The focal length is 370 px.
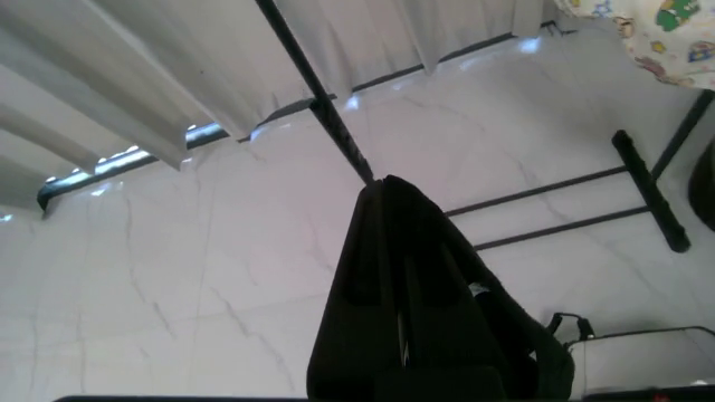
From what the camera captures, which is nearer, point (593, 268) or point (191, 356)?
point (593, 268)

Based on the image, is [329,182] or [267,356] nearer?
[267,356]

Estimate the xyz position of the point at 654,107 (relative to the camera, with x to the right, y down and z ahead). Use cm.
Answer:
(95.9, -30.7, 115.3)

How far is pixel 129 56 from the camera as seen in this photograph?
1.404 meters

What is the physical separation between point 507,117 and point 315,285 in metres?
0.930

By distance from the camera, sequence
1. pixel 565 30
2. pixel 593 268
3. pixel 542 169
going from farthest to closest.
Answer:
1. pixel 565 30
2. pixel 542 169
3. pixel 593 268

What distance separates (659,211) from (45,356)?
7.977 ft

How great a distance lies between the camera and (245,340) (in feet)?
4.278

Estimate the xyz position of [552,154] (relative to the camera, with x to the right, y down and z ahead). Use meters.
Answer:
(0.657, -0.161, 1.205)

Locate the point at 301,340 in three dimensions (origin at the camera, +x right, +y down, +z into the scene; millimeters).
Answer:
(-186, 468, 1230)

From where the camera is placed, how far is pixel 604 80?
1251 mm

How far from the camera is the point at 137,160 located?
1932 millimetres

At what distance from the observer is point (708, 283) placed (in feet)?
3.005

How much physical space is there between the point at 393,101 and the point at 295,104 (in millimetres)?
478

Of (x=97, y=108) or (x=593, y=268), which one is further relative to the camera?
(x=97, y=108)

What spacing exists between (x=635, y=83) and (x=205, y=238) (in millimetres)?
1743

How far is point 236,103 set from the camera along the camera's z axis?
165.9 centimetres

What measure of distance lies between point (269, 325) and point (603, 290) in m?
1.055

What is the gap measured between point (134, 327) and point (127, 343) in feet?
0.208

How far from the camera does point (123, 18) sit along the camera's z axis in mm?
1259

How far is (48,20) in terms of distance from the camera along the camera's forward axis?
1.244m

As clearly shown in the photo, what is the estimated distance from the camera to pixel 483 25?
1.438 meters

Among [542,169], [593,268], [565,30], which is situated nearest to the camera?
[593,268]
